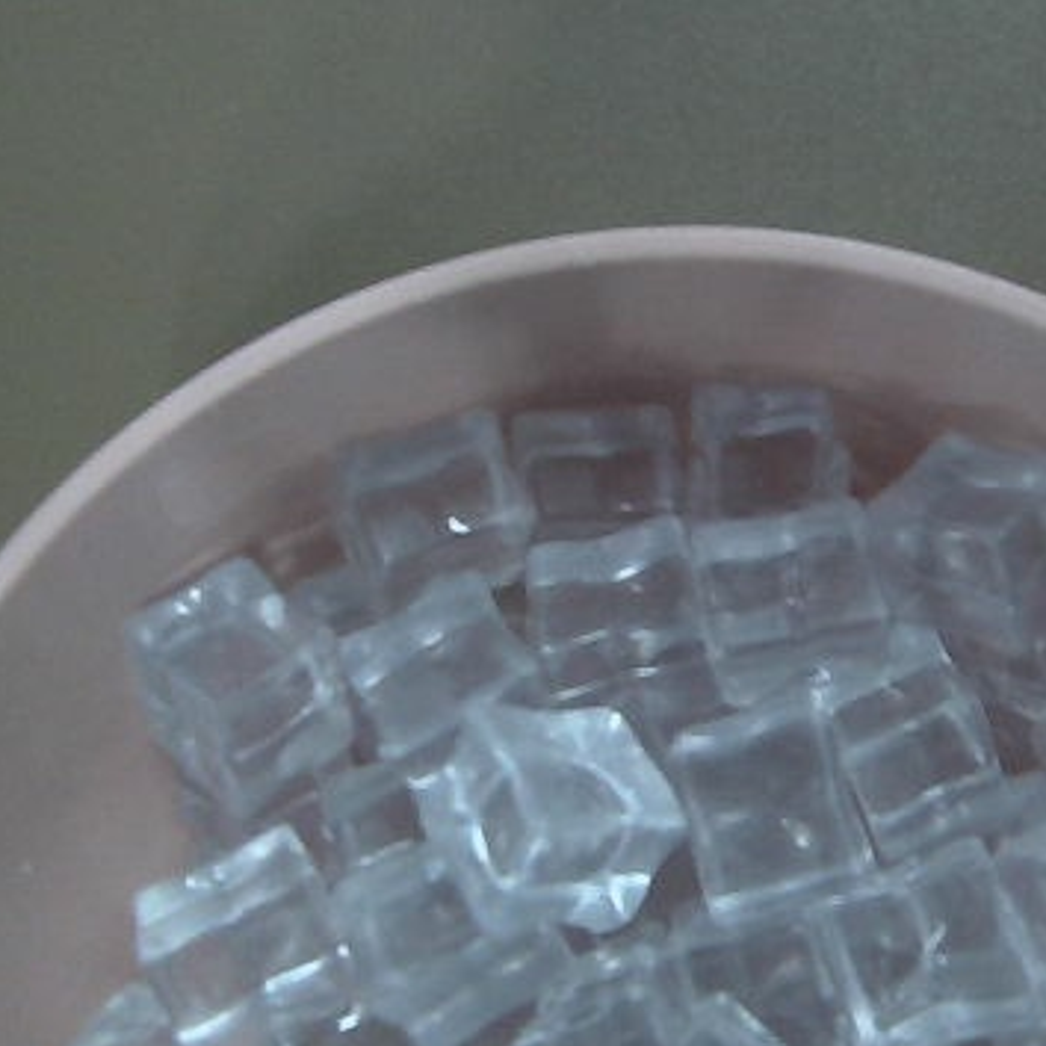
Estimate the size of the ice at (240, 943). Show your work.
Actual span: about 2.4 cm
Edge pixels: (205, 867), (280, 1030)
Span in pixels = sqrt((280 - 205)^2 + (1030 - 867)^2) = 179 px
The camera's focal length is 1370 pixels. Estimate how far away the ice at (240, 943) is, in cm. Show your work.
Distance from the camera = focal length * actual span / span in pixels = 1370 * 2.4 / 179 = 18.4 cm
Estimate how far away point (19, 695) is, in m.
0.17
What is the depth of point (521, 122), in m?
0.25
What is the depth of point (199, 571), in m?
0.18
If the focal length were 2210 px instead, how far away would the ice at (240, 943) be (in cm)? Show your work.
Distance from the camera = focal length * actual span / span in pixels = 2210 * 2.4 / 179 = 29.6 cm
